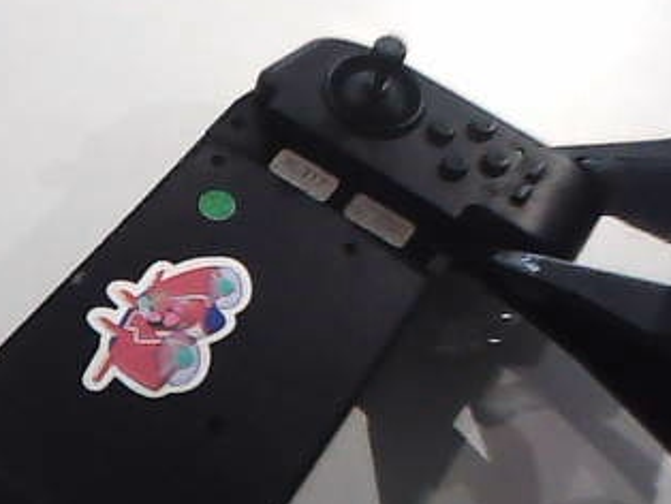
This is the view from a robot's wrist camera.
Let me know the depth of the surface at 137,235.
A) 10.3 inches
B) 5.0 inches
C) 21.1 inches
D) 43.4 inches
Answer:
A
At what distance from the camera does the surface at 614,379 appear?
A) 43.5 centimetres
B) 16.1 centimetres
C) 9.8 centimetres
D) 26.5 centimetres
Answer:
D
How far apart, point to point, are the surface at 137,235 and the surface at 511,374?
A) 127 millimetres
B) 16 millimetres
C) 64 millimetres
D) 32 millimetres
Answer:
A
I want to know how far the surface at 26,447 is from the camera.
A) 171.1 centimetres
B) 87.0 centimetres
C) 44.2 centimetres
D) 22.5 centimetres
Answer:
D
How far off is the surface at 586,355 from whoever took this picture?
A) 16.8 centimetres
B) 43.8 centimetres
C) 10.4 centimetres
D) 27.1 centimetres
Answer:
D
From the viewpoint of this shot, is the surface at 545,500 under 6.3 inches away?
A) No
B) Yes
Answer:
A
